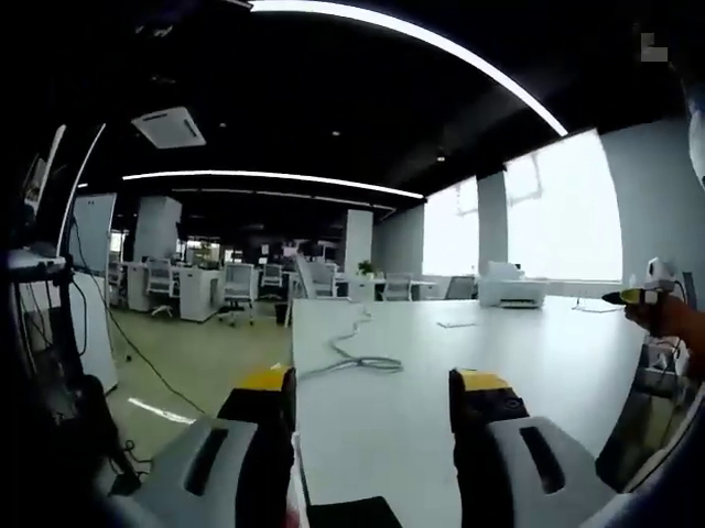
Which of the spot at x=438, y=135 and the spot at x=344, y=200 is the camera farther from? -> the spot at x=344, y=200
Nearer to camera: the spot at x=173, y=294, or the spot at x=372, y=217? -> the spot at x=173, y=294
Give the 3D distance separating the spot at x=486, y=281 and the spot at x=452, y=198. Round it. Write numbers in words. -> eleven feet
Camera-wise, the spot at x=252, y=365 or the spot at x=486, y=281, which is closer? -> the spot at x=486, y=281
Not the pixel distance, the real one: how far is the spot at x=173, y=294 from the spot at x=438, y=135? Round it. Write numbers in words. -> fourteen feet
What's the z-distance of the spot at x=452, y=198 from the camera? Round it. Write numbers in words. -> fourteen feet
